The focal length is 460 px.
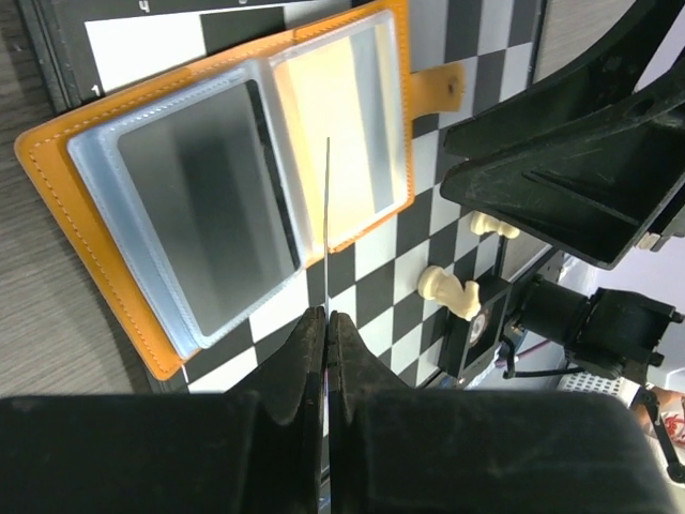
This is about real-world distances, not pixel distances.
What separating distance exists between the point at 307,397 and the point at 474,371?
41.3 centimetres

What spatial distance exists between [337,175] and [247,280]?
6.0 centimetres

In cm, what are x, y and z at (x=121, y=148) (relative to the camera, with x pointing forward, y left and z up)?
(13.5, 6.6, 3.2)

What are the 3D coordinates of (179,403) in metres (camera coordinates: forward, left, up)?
(0.033, 0.012, -0.011)

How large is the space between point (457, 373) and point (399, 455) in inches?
15.37

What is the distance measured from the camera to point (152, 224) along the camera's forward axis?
0.492 ft

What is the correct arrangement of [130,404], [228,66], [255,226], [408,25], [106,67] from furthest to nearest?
1. [408,25]
2. [255,226]
3. [228,66]
4. [106,67]
5. [130,404]

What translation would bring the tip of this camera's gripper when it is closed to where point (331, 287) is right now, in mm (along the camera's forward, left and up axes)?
(100, -1, 2)

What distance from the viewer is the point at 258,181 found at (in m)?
0.175

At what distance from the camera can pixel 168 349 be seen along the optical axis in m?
0.177

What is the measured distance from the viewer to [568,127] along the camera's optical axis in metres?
0.187

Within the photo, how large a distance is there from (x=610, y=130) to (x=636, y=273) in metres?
0.698

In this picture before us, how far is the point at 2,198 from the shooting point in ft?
0.472

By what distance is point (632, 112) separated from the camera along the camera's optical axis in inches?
6.70

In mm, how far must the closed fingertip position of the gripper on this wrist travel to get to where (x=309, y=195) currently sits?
66

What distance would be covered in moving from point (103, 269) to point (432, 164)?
19.6 centimetres

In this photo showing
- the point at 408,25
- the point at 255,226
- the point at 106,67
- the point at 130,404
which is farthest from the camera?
the point at 408,25

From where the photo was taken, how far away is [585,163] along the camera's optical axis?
7.49 inches

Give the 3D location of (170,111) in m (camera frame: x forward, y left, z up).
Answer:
(0.142, 0.053, 0.045)

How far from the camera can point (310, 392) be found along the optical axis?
0.260ft

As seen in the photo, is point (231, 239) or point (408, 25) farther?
point (408, 25)

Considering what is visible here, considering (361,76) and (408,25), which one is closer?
(361,76)

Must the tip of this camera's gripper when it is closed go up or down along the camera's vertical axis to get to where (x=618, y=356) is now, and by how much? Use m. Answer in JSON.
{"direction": "down", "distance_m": 0.077}

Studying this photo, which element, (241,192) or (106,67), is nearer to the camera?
(106,67)

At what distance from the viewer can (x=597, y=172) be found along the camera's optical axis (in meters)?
0.191

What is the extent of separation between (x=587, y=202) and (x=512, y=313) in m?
0.343

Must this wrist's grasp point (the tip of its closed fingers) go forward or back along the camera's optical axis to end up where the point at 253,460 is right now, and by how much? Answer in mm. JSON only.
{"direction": "back", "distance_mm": 114}
